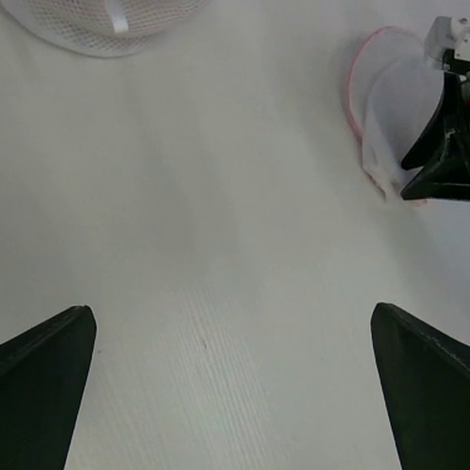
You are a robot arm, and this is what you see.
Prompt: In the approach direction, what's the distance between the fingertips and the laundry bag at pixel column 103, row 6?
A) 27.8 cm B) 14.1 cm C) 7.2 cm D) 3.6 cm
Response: A

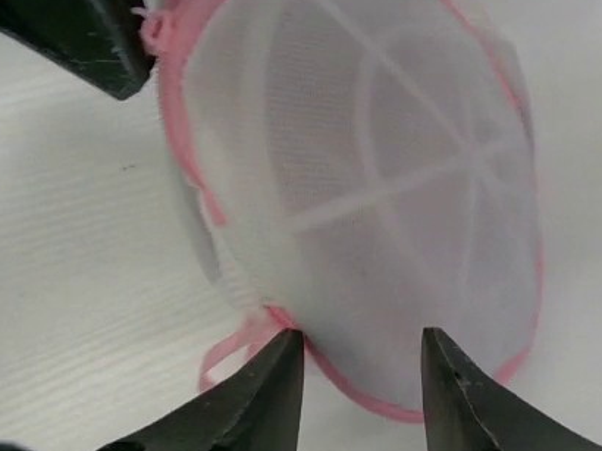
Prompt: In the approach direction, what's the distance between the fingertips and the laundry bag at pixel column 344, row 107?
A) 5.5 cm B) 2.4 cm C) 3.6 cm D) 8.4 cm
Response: A

